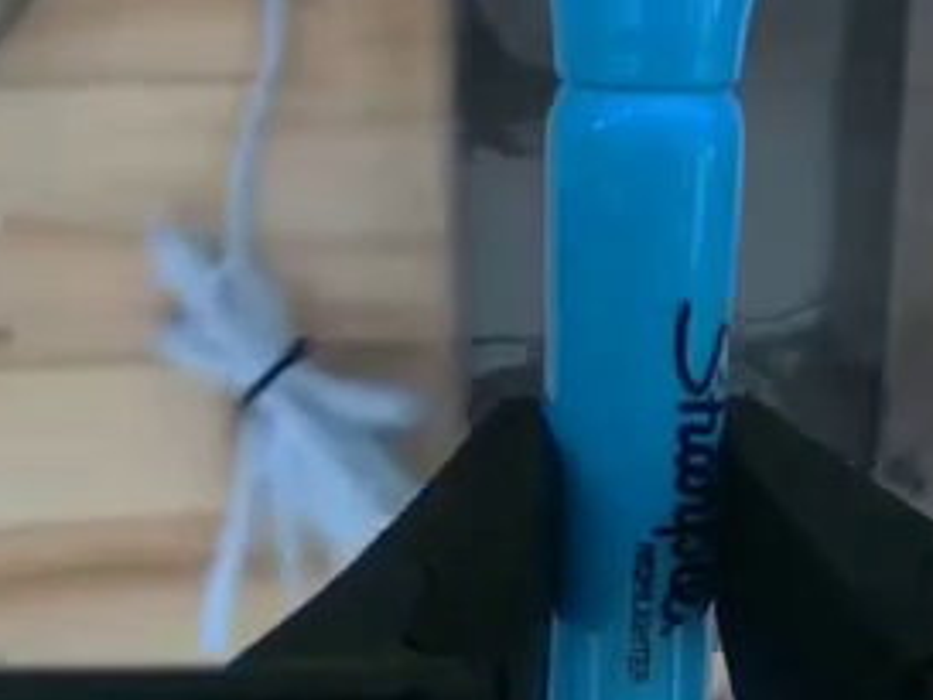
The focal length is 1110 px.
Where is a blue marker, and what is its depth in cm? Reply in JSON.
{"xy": [647, 155], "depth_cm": 8.5}
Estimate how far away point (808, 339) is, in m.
0.312
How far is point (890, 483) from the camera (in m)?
0.321
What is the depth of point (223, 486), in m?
0.294
